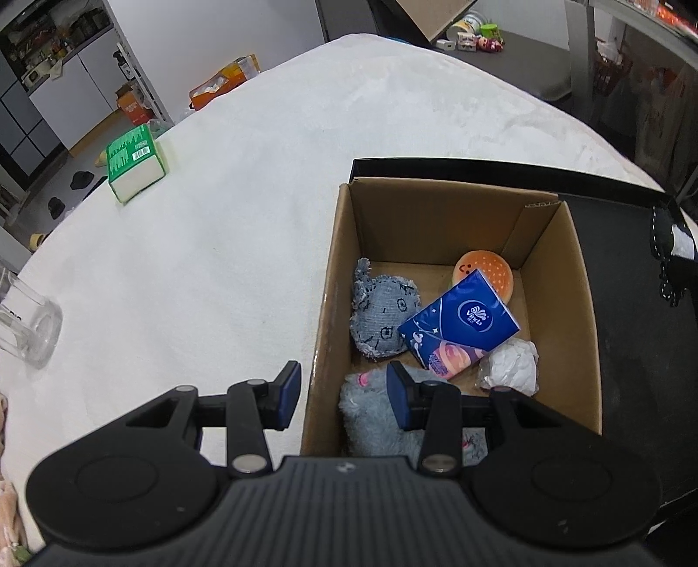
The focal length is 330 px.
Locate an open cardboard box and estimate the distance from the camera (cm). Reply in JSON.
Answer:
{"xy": [332, 279], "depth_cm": 17.5}

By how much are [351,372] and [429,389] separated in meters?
0.138

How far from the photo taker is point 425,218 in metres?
0.219

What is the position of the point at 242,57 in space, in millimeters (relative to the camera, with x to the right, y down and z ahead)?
(-471, -1081, 1161)

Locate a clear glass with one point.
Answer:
(26, 323)

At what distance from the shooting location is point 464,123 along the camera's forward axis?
36.7 cm

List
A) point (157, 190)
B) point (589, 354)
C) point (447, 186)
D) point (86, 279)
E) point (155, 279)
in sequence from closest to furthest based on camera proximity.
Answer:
1. point (589, 354)
2. point (447, 186)
3. point (155, 279)
4. point (86, 279)
5. point (157, 190)

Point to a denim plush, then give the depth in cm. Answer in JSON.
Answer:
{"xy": [382, 316], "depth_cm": 22.4}

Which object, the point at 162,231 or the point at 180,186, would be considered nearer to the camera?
the point at 162,231

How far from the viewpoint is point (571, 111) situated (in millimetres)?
519

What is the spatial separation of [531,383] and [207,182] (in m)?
0.440

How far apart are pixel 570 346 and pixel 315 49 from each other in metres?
0.726

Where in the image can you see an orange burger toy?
(484, 268)

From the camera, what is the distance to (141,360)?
0.289 meters

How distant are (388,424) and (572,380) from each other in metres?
0.113

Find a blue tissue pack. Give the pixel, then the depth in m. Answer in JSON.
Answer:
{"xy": [458, 323], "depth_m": 0.202}

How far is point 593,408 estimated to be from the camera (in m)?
0.124

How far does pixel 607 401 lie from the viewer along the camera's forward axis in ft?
0.635

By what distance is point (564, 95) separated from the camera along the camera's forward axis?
17.56 inches

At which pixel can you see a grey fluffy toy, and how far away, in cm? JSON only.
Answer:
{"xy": [371, 415], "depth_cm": 16.3}

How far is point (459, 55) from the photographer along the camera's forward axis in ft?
1.786

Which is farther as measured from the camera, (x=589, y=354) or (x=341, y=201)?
(x=341, y=201)

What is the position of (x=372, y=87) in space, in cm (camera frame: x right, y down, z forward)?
(4.6, -32.6, 44.6)
